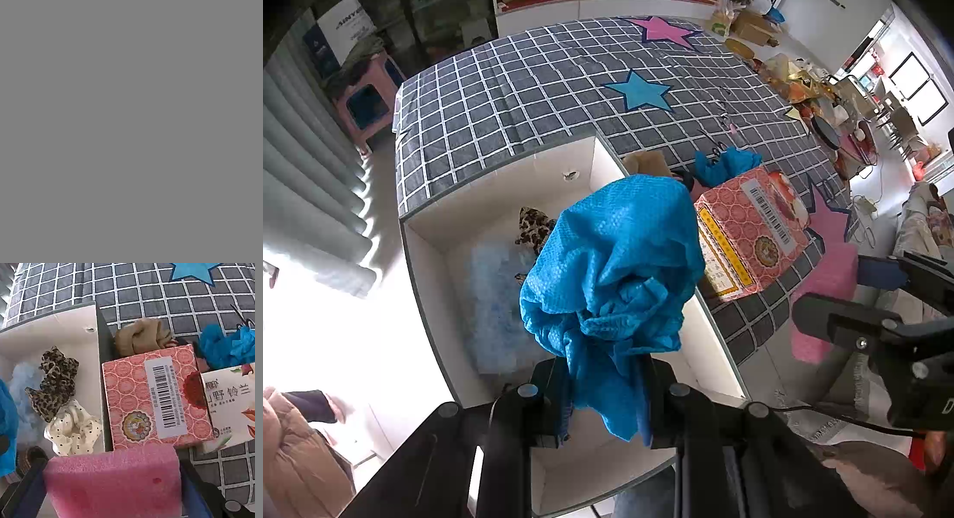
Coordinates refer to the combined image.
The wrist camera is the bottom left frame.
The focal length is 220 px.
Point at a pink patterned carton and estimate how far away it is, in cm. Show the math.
Location: (157, 396)
Edge pixels: (108, 410), (203, 392)
Size in pixels = √((203 - 108)² + (410 - 392)²) = 97 px
Real size ≈ 7.4 cm
Depth = focal length · real size / size in pixels = 220 · 7.4 / 97 = 16.8 cm
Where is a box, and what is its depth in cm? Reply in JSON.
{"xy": [36, 333], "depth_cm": 30.9}
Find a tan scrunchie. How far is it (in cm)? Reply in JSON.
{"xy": [142, 336], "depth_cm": 27.7}
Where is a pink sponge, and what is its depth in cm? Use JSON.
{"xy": [114, 487], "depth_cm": 10.0}
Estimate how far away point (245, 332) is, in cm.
24.7
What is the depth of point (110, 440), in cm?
21.5
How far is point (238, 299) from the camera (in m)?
0.309
